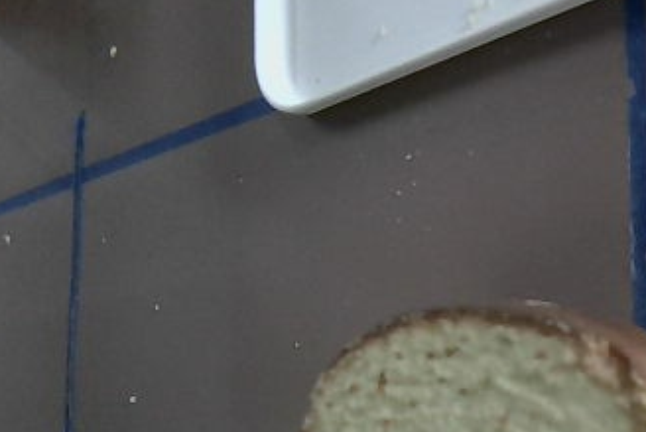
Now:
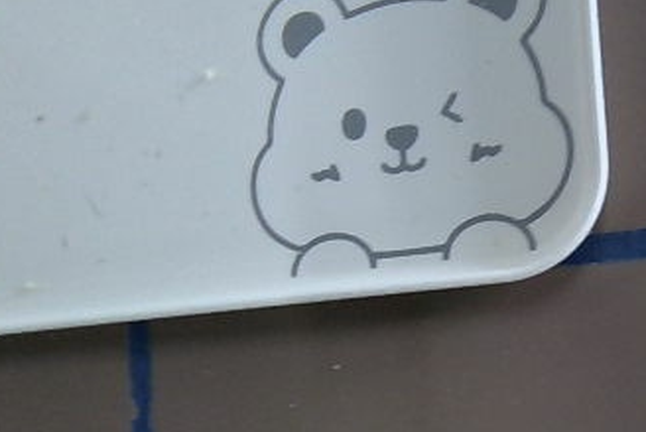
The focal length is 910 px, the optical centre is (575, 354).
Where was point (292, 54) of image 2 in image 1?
out of view
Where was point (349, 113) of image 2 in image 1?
out of view
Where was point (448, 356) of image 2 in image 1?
out of view
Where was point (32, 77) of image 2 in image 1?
out of view
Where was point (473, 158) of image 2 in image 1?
out of view
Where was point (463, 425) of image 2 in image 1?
out of view
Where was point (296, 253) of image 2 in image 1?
out of view
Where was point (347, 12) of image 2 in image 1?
out of view
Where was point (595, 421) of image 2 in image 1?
out of view
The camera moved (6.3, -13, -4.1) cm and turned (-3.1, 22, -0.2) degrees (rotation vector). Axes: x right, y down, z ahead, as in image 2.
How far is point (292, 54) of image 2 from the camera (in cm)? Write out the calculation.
Same point in image 1: out of view, so can't triangulate
Depth ≈ 32.0 cm
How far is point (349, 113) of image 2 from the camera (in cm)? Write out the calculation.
Same point in image 1: out of view, so can't triangulate
Depth ≈ 31.5 cm
